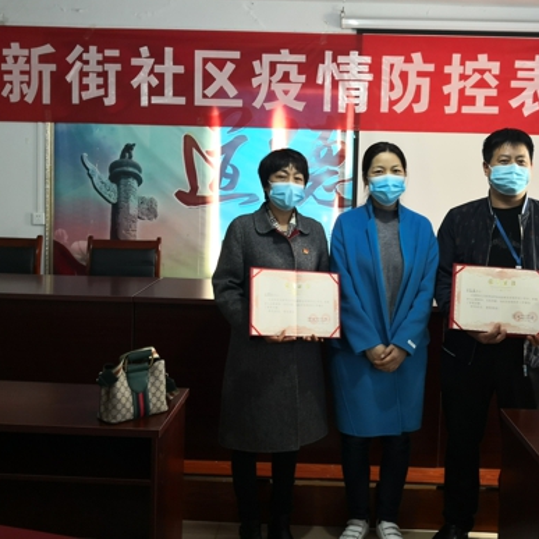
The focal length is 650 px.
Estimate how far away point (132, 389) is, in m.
1.91
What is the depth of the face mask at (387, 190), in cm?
263.0
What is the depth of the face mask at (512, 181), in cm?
260.0
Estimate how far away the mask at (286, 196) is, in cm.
258.0
